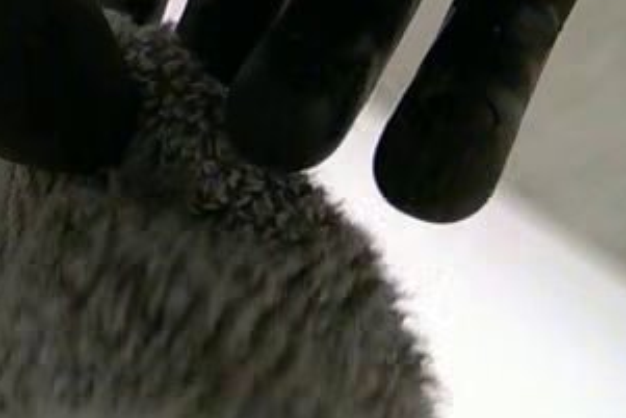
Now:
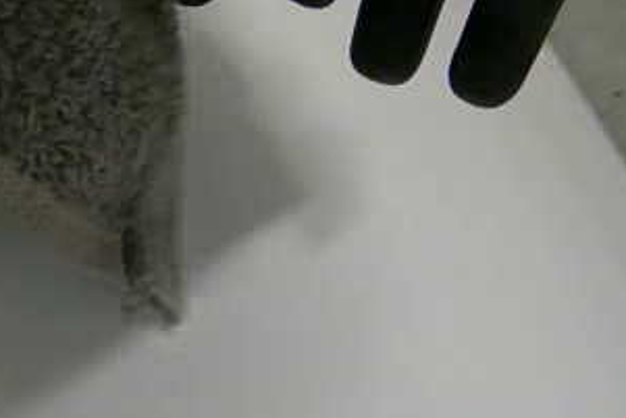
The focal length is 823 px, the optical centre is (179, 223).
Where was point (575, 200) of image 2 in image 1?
out of view
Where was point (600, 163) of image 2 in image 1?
out of view
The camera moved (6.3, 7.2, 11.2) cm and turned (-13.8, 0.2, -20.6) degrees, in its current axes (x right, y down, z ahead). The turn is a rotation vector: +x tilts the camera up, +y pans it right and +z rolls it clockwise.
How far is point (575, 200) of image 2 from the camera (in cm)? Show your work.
In image 1: out of view, so can't triangulate
Estimated depth ≈ 38.5 cm
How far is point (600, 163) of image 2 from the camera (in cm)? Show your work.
In image 1: out of view, so can't triangulate
Estimated depth ≈ 47.0 cm
